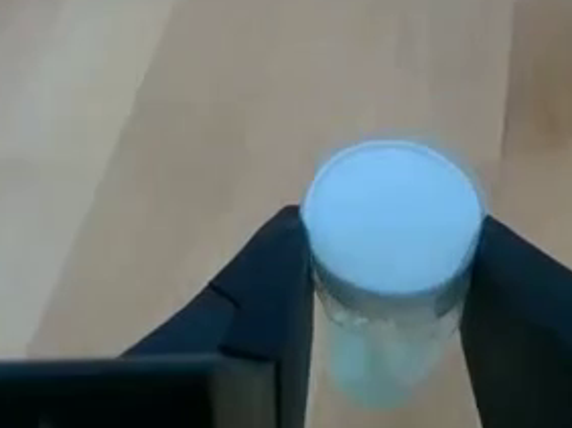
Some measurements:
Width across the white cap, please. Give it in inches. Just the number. 1.0
